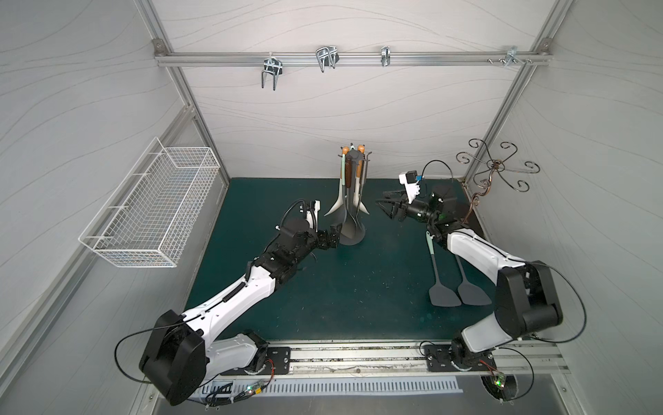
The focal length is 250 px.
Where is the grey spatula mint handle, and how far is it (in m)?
(440, 296), 0.852 m
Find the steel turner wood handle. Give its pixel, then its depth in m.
(351, 156), 0.737 m
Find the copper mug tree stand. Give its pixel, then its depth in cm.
(487, 173), 86.2 cm
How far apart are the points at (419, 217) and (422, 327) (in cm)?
37.1
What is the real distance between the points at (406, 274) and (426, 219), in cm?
28.8
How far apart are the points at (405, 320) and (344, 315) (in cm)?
20.1
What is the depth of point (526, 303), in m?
0.454
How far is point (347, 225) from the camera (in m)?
0.902
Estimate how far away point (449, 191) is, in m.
0.641
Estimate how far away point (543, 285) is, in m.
0.462
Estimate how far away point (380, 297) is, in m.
0.874
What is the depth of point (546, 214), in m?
0.807
